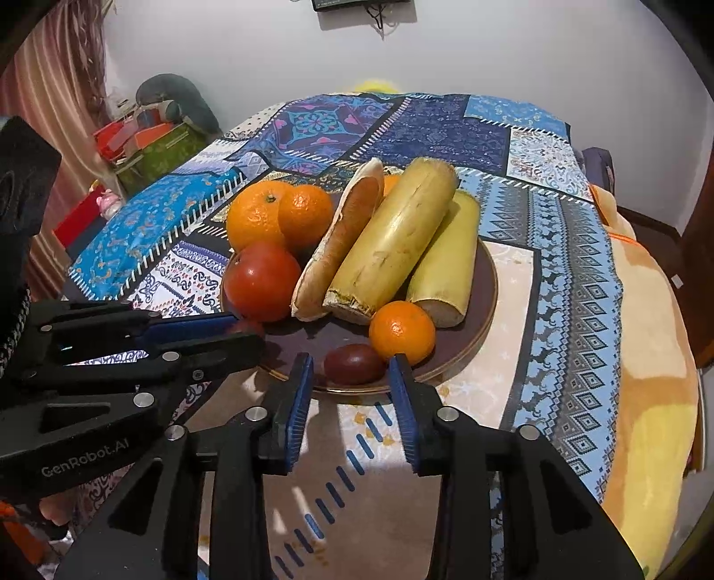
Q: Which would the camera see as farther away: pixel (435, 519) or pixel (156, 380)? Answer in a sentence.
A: Of the pair pixel (435, 519) and pixel (156, 380), the one farther out is pixel (435, 519).
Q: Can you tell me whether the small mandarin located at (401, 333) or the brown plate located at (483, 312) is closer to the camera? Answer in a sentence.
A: From the camera's viewpoint, the closer of the small mandarin located at (401, 333) and the brown plate located at (483, 312) is the small mandarin.
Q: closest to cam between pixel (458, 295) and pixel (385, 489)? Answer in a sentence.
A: Comparing how far pixel (458, 295) and pixel (385, 489) are from the camera, the nearer is pixel (385, 489).
